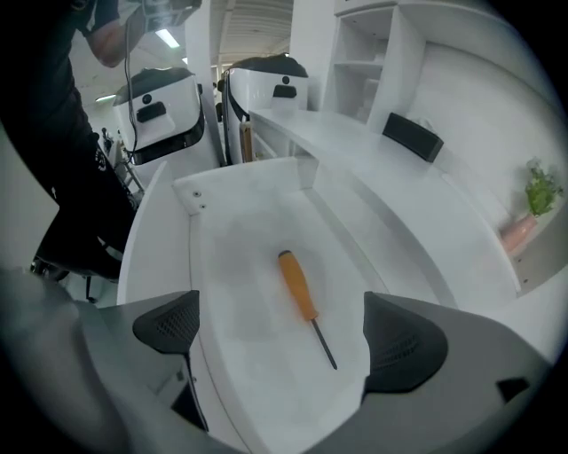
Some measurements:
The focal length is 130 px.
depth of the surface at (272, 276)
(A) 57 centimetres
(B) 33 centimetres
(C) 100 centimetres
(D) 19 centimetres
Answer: (D)
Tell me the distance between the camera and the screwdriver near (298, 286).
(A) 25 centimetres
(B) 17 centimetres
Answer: (B)
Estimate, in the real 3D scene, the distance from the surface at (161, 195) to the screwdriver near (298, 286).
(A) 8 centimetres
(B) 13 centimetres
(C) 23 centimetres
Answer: (C)
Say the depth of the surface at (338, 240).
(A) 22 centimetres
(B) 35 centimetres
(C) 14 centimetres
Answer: (A)
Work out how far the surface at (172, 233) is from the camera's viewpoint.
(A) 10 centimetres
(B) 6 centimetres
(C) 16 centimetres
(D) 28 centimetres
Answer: (C)
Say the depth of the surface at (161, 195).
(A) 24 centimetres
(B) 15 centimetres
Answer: (B)
